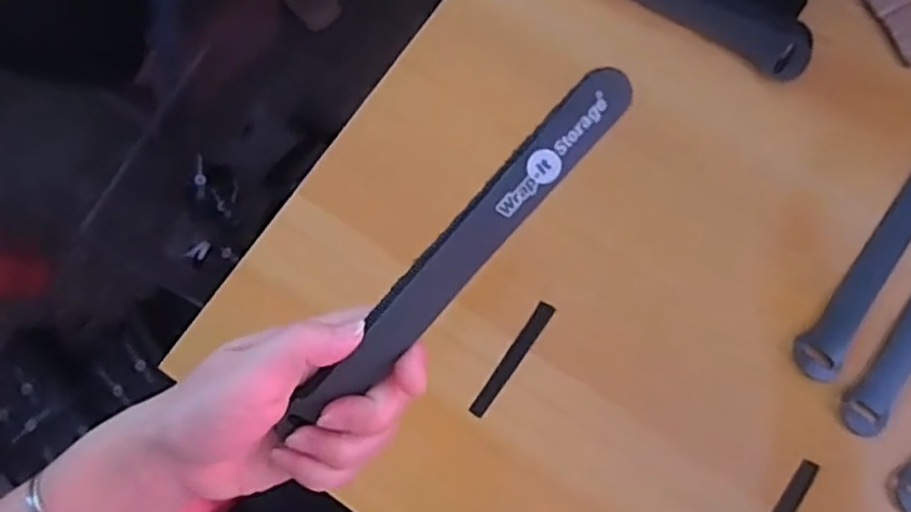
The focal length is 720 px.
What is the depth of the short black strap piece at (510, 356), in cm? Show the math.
Opposite edges: (548, 304), (475, 416)
Actual size ≈ 7.3 cm
Size in pixels = √((548 - 475)² + (416 - 304)²) = 134 px
Depth = focal length · actual size / size in pixels = 720 · 7.3 / 134 = 39.2 cm
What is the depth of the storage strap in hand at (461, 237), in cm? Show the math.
Opposite edges: (619, 69), (282, 439)
Actual size ≈ 19.7 cm
Size in pixels = √((619 - 282)² + (439 - 69)²) = 500 px
Depth = focal length · actual size / size in pixels = 720 · 19.7 / 500 = 28.4 cm
